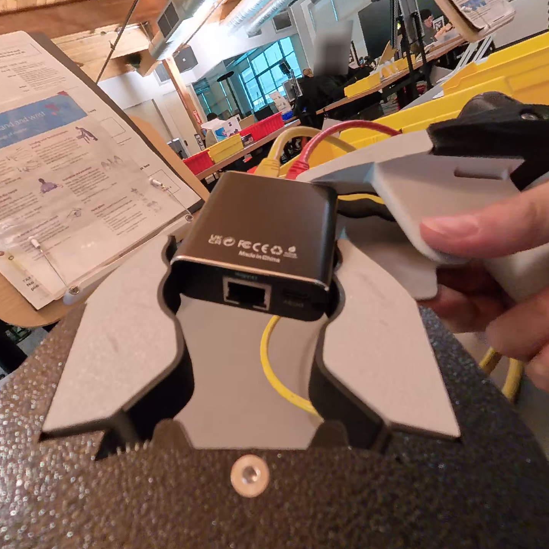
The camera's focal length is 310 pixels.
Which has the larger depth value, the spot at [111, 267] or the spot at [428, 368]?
spot at [111, 267]
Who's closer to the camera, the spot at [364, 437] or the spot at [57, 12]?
spot at [364, 437]
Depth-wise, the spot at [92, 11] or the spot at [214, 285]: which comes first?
spot at [214, 285]
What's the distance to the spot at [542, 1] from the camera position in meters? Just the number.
4.381
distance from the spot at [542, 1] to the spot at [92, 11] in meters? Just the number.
6.401
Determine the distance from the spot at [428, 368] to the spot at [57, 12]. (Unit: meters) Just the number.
6.360
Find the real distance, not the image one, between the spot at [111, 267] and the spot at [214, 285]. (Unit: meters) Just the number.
0.345
